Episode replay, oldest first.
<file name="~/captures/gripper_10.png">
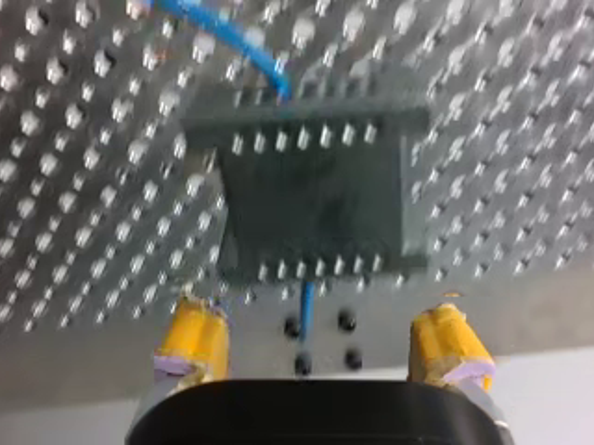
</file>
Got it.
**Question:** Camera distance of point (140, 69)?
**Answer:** 23.0 centimeters.

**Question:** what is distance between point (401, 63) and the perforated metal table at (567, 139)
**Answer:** 8.2 centimeters.

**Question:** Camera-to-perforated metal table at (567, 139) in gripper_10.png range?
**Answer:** 24.3 centimeters.

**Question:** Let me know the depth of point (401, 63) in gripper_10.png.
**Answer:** 22.7 centimeters.

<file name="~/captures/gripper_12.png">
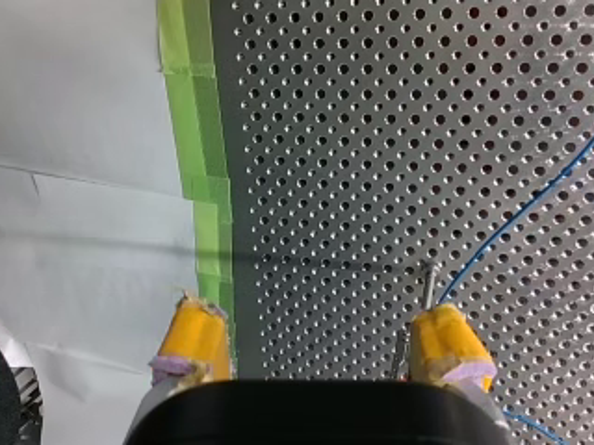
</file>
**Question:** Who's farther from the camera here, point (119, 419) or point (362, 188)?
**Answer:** Point (119, 419).

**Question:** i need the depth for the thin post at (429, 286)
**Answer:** 50.4 centimeters.

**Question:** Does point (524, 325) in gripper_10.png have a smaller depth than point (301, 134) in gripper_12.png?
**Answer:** Yes.

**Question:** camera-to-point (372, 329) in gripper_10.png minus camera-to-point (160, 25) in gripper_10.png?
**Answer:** 8.3 centimeters.

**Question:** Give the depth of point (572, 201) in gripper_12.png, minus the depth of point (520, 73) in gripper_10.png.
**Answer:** 22.2 centimeters.

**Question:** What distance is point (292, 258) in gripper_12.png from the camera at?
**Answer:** 54.7 centimeters.

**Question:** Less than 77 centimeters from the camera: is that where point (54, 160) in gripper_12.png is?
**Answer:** Yes.

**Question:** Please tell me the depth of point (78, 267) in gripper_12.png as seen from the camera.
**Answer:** 64.6 centimeters.

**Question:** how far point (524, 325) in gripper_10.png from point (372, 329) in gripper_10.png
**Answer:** 8.3 centimeters.

